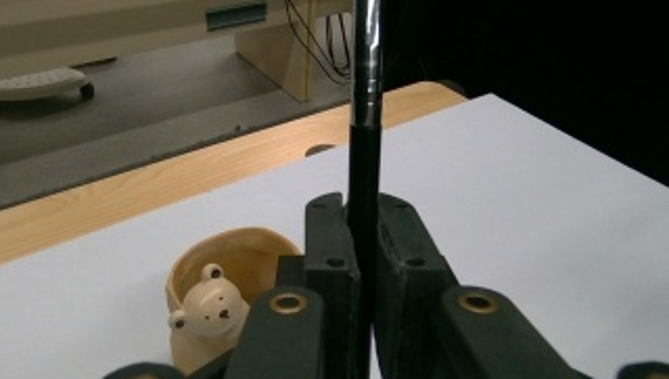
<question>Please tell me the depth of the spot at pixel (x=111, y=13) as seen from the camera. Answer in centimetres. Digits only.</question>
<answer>124.0</answer>
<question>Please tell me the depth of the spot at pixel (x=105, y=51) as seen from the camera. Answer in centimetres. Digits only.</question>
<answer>128.7</answer>
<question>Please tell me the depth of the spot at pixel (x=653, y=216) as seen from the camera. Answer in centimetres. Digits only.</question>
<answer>44.0</answer>
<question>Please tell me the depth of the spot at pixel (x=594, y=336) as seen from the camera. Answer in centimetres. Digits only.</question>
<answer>32.8</answer>
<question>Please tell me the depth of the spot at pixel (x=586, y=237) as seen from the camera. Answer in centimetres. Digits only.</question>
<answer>40.9</answer>
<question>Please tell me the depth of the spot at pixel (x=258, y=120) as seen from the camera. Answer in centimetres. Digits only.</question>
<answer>169.7</answer>
